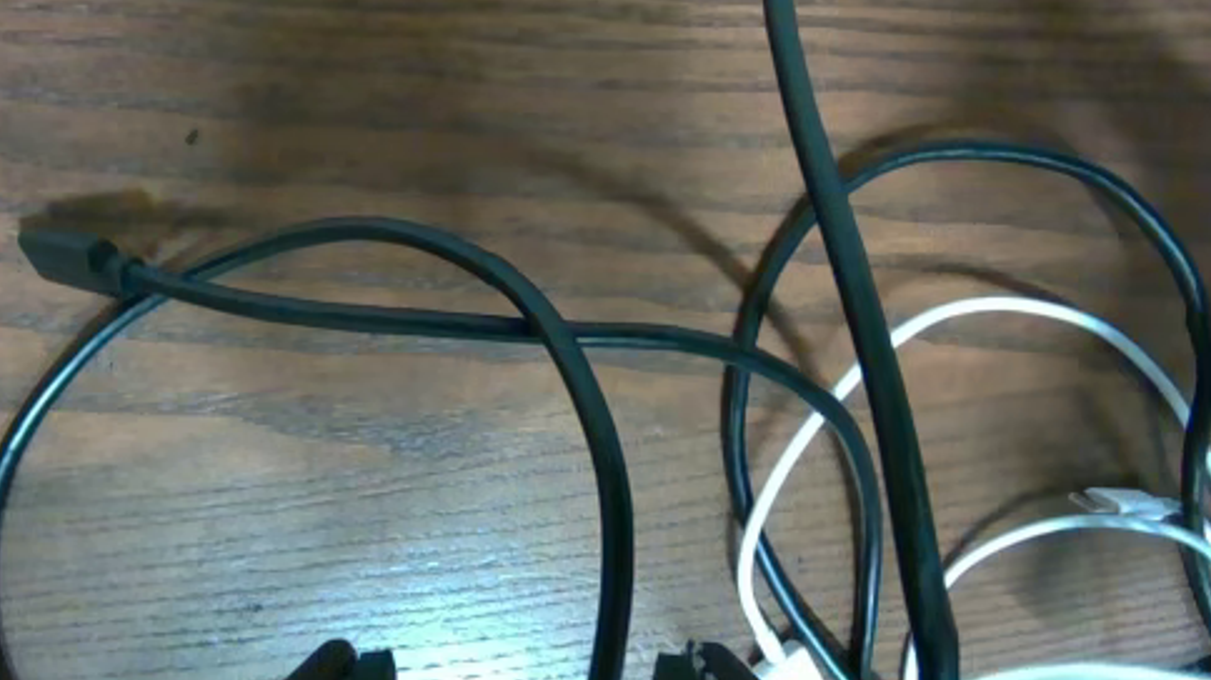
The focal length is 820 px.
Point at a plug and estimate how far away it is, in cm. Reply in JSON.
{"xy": [76, 261], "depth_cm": 15.7}
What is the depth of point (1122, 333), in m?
0.204
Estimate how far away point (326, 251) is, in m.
0.170
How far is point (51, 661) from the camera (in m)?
0.168
